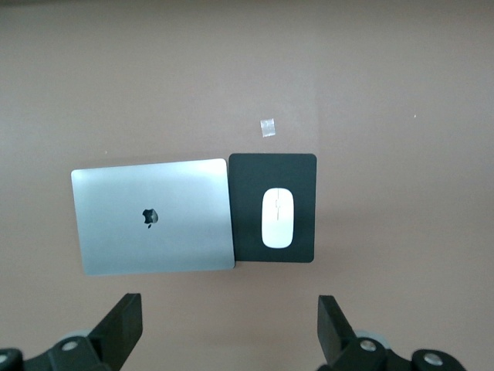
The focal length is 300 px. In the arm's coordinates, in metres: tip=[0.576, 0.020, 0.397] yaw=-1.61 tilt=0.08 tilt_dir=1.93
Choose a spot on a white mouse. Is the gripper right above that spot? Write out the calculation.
White mouse: at (279, 199)
Going straight down, the gripper lands at: (260, 196)
Offset right in the picture ≈ 0.035 m
Offset up in the picture ≈ -0.005 m
Picture right, in the arm's axes = (cos(yaw), sin(yaw)) = (cos(-1.61), sin(-1.61)) = (-0.039, -0.999)
Picture up, in the arm's axes = (-sin(yaw), cos(yaw)) = (0.999, -0.039)
Move = offset right · picture right + offset up · picture up = 0.035 · (-0.039, -0.999) + (-0.005) · (0.999, -0.039) = (-0.006, -0.035) m
Target = tip + move = (0.576, 0.020) + (-0.006, -0.035) = (0.570, -0.015) m
Distance to move = √((-0.006)² + (-0.035)²) = 0.036 m
Lined up (within 0.02 m)? 0.036 ≥ 0.02, so no
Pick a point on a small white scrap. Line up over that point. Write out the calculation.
Small white scrap: at (266, 124)
Going straight down, the gripper lands at: (260, 196)
Offset right in the picture ≈ 0.014 m
Offset up in the picture ≈ 0.133 m
Picture right, in the arm's axes = (cos(yaw), sin(yaw)) = (cos(-1.61), sin(-1.61)) = (-0.039, -0.999)
Picture up, in the arm's axes = (-sin(yaw), cos(yaw)) = (0.999, -0.039)
Move = offset right · picture right + offset up · picture up = 0.014 · (-0.039, -0.999) + 0.133 · (0.999, -0.039) = (0.132, -0.019) m
Target = tip + move = (0.576, 0.020) + (0.132, -0.019) = (0.708, 0.001) m
Distance to move = √(0.132² + (-0.019)²) = 0.133 m
Already lined up (within 0.02 m)? 0.133 ≥ 0.02, so no
